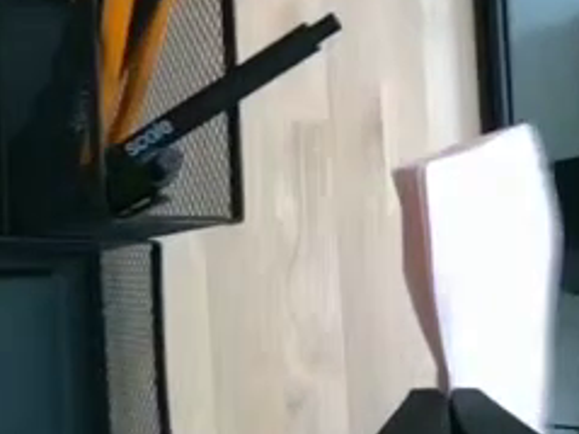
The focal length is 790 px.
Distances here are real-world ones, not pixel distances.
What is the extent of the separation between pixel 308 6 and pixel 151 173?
26.5 cm

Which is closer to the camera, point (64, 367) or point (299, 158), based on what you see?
point (64, 367)

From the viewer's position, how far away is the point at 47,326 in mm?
315

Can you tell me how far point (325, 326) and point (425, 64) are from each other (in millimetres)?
196

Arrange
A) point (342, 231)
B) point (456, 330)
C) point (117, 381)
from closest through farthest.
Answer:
point (456, 330), point (117, 381), point (342, 231)

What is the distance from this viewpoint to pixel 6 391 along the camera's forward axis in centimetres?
30.0

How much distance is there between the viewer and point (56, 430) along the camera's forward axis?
1.022ft

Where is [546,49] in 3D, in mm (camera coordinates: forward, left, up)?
(2411, -799, 516)

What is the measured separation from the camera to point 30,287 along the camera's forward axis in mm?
313

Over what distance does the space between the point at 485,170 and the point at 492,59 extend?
47.8 centimetres

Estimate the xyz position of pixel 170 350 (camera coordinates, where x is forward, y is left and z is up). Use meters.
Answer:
(0.359, 0.053, -0.061)

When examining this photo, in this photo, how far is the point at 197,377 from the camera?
1.207 feet

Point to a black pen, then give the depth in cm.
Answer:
(211, 98), 26.1 cm

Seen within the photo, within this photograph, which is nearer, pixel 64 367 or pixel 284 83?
pixel 64 367

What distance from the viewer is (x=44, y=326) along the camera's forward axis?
31.4 cm

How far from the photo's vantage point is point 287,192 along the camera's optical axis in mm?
421

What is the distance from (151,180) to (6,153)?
100mm

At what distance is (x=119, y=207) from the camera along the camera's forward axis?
0.752 feet
